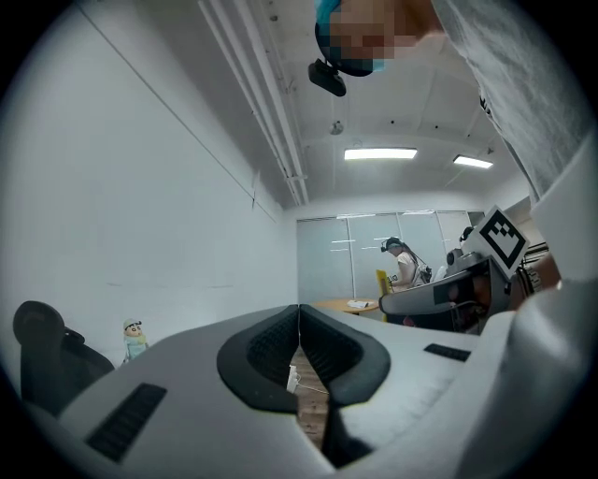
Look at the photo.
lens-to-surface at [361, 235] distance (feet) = 8.7
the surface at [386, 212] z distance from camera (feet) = 8.6
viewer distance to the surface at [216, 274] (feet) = 3.4
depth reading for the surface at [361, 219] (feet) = 8.9
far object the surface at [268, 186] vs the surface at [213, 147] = surface at [268, 186]
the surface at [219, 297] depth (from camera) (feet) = 3.4
